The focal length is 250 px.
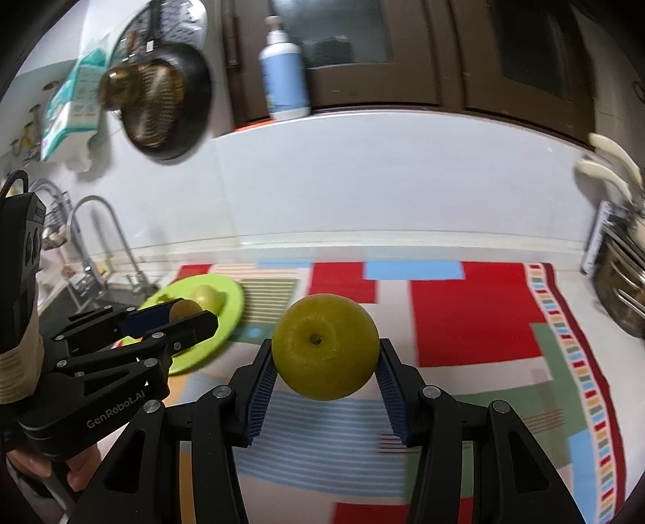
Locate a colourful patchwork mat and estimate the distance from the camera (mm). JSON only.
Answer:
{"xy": [464, 319], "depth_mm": 291}

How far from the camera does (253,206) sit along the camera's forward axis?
404mm

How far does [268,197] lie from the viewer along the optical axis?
389mm

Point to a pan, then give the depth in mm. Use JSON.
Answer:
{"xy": [165, 109], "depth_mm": 264}

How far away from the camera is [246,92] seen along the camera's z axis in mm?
341

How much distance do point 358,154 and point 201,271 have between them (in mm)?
357

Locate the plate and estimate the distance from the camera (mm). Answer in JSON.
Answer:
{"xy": [232, 300], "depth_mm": 356}

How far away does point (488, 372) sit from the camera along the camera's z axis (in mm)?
221

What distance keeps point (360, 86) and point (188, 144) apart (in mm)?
303

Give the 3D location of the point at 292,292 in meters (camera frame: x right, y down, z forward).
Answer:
(-0.051, 0.024, 0.381)

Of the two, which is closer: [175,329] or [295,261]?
[175,329]

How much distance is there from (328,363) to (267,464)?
0.173 metres

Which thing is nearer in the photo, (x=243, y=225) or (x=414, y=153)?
(x=414, y=153)

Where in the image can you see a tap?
(123,236)

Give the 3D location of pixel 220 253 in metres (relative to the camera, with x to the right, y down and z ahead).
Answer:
(-0.207, -0.047, 0.457)

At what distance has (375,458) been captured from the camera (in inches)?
6.83

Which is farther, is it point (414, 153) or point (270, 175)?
point (270, 175)

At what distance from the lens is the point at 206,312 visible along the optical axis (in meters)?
0.152

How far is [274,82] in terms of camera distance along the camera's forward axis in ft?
0.915

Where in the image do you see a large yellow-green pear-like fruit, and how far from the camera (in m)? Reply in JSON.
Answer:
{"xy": [325, 347], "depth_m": 0.090}

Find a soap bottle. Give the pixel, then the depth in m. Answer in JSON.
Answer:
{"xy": [284, 77], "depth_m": 0.273}

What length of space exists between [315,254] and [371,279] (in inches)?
4.19

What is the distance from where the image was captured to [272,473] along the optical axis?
0.553 feet
